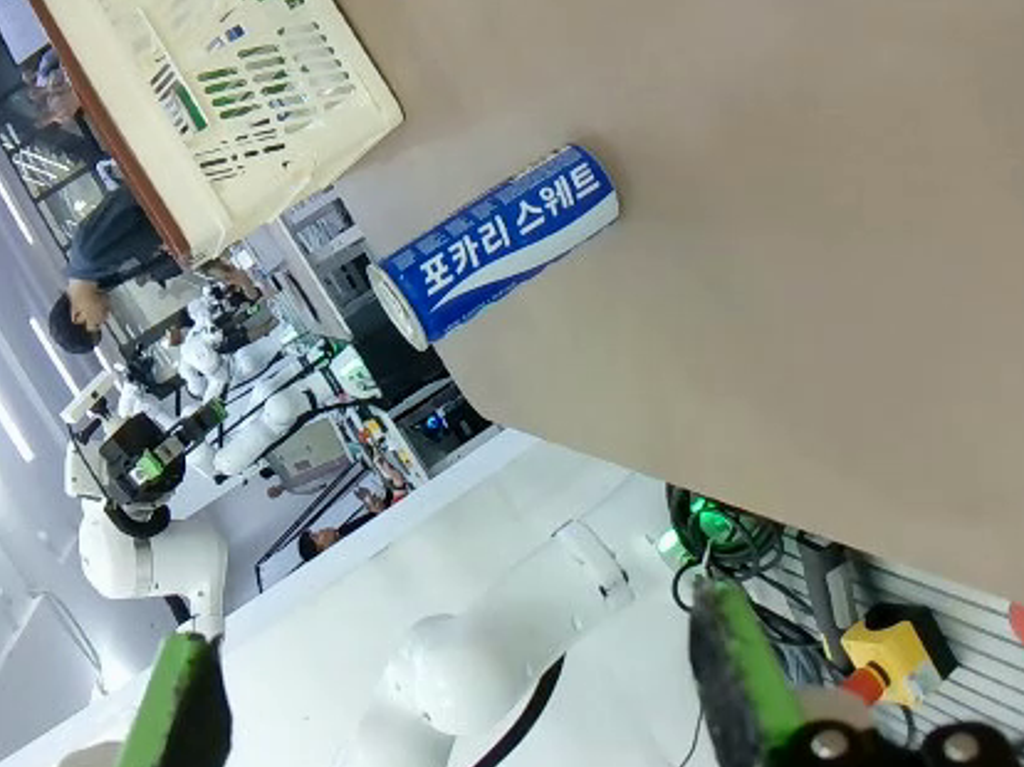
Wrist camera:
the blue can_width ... 4.8 cm
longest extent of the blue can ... 13.7 cm
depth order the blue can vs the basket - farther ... the basket
